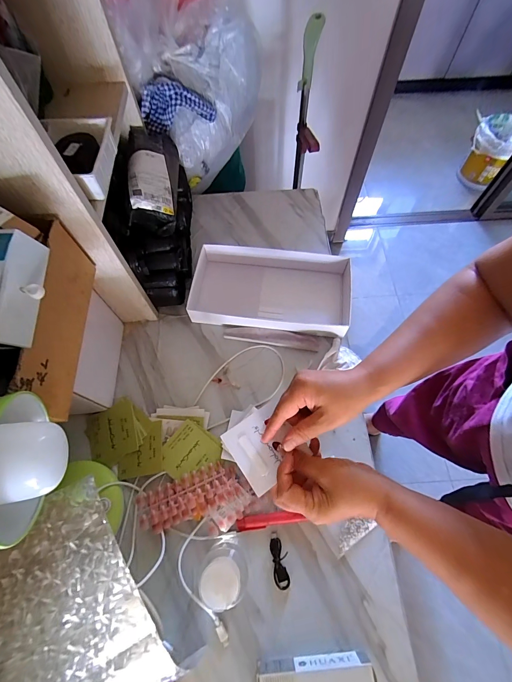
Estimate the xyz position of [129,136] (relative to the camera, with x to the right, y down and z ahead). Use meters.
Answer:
(-0.237, -0.382, 0.570)

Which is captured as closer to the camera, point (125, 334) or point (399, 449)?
point (125, 334)

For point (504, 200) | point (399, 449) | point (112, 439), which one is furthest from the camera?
point (504, 200)

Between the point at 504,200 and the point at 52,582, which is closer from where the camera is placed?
the point at 52,582

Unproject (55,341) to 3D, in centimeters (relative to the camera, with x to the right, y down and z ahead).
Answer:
(-22.4, 0.0, 34.1)

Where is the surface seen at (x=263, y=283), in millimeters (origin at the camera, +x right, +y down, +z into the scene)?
(16, -118, 633)

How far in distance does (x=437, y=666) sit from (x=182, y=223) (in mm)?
1527

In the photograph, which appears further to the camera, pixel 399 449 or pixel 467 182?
pixel 467 182

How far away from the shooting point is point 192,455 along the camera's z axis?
19.08 inches

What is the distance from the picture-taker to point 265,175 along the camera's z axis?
4.279ft

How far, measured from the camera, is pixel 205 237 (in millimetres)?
701

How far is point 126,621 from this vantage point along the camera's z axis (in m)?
0.297

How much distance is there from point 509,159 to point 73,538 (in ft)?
7.019

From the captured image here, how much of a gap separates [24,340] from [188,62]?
61.1 centimetres

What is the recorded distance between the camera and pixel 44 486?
237 millimetres

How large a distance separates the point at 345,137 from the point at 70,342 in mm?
1228

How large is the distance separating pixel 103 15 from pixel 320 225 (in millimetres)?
487

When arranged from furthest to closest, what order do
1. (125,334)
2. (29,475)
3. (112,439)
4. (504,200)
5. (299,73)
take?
(504,200)
(299,73)
(125,334)
(112,439)
(29,475)

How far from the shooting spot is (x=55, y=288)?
0.340 metres

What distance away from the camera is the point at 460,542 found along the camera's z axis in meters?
0.278

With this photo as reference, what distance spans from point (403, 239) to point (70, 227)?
158.2 centimetres

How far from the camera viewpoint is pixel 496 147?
1.528m

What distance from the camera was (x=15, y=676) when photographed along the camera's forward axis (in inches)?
11.17
